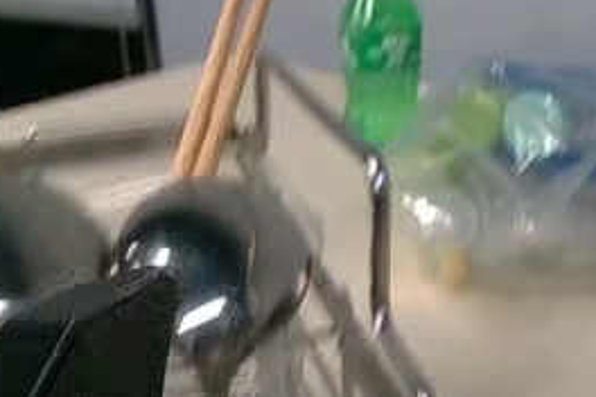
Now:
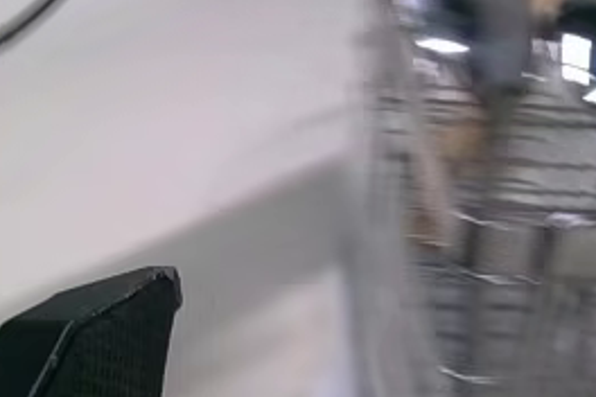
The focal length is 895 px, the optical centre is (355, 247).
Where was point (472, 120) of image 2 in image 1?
hidden
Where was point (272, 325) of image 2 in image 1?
out of view
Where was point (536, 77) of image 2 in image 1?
hidden
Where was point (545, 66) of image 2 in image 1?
hidden
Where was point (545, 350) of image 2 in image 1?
out of view
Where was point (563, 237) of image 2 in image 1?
out of view
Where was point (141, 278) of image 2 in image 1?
on the gripper
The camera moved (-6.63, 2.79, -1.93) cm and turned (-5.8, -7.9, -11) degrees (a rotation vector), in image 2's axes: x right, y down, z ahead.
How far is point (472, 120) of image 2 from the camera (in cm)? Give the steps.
Match in image 1: hidden, so can't triangulate
Estimated depth ≈ 21.5 cm
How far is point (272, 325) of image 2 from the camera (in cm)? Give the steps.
Match in image 1: out of view, so can't triangulate
Estimated depth ≈ 35.6 cm
